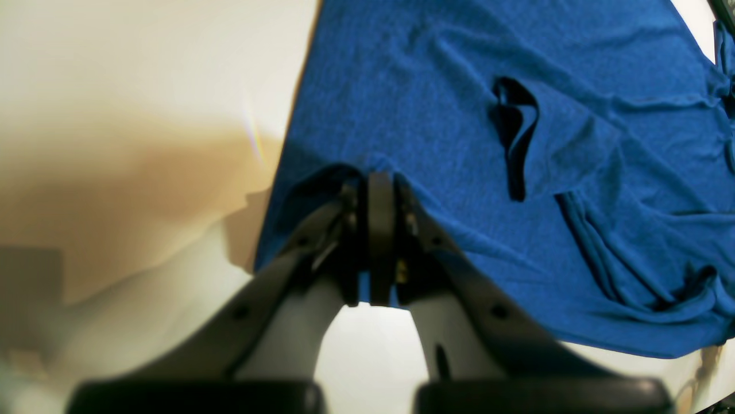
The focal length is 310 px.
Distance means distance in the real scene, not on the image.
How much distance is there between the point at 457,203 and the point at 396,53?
99 mm

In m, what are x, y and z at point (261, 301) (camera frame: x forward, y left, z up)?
(0.065, 0.024, -0.019)

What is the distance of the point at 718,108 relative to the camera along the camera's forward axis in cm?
34.5

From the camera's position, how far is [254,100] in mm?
154

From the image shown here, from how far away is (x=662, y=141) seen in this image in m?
0.30

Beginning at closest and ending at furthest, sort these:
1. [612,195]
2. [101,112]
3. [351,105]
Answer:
1. [101,112]
2. [351,105]
3. [612,195]

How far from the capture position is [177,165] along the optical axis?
0.14 meters

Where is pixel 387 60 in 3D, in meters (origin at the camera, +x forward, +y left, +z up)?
(0.180, -0.008, 0.086)

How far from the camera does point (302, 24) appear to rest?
0.16 meters

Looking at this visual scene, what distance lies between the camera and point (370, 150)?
0.18 meters

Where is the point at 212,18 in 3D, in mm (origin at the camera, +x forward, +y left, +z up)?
(145, 76, 90)

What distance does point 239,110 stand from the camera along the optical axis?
15.1 cm

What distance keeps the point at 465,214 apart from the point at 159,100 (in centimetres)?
17.7

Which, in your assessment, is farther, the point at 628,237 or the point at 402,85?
the point at 628,237

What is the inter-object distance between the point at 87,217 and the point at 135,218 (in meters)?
0.02

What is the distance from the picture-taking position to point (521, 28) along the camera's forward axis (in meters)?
0.22

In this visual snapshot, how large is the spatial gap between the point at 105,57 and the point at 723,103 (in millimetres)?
566

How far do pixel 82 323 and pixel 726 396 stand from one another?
0.65 metres

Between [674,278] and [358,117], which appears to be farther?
[674,278]

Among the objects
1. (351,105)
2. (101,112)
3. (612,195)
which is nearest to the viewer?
(101,112)

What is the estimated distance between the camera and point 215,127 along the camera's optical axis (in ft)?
0.48

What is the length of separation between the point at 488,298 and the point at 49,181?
170 mm

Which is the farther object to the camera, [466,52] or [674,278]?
[674,278]
